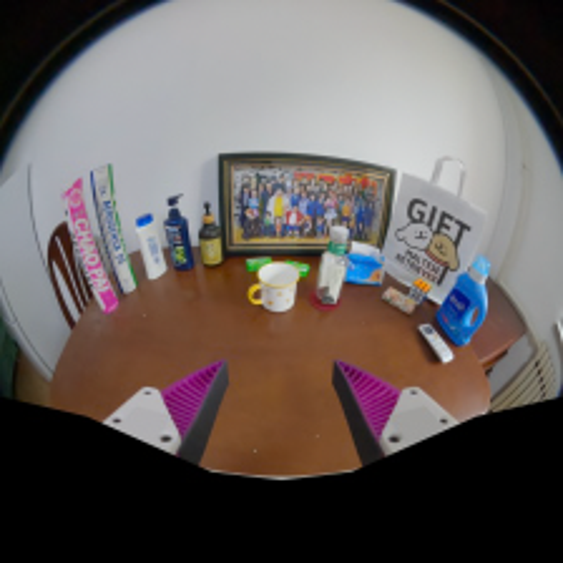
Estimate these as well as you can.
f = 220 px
The mug at 282,295 width? (Unit: inches) Number only. -> 3.2
wondering how long the mug at 282,295 is
(Unit: inches) Number only. -> 4.5
Give me the range from the camera to the mug at 282,295. (Unit: inches) Number only. -> 19.7
